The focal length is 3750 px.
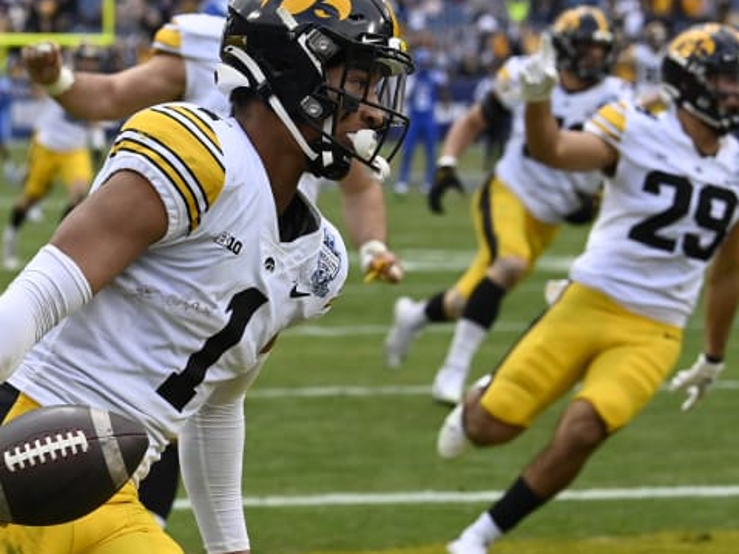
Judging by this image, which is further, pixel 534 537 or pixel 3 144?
pixel 3 144

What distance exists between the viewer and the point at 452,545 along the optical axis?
1190cm

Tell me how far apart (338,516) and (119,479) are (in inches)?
279

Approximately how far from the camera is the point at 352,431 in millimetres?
16331

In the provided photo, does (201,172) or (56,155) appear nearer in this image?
(201,172)

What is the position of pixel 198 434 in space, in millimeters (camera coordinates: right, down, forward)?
(-362, 332, 7920)

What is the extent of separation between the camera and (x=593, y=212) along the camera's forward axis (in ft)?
62.5

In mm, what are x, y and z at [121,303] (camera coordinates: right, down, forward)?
(-453, 48, 6844)

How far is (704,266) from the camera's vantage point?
1259 cm

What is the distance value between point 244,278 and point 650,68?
3050cm

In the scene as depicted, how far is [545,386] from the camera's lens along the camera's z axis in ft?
39.8

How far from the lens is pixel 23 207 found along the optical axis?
28226 mm

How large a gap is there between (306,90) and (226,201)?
0.38 m

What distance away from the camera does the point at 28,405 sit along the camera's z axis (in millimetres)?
6843

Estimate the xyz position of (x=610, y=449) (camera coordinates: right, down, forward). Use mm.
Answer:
(1019, 732, 15896)

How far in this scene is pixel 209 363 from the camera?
23.2 feet

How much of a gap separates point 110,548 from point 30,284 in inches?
25.7

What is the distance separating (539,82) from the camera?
37.8 feet

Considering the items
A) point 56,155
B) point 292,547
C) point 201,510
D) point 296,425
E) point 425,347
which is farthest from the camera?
point 56,155

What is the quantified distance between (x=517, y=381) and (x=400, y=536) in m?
0.97

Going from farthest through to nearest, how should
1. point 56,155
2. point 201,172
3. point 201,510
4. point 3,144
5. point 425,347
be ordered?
point 3,144, point 56,155, point 425,347, point 201,510, point 201,172

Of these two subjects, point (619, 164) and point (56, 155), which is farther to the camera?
point (56, 155)

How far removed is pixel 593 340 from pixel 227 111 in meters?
1.83
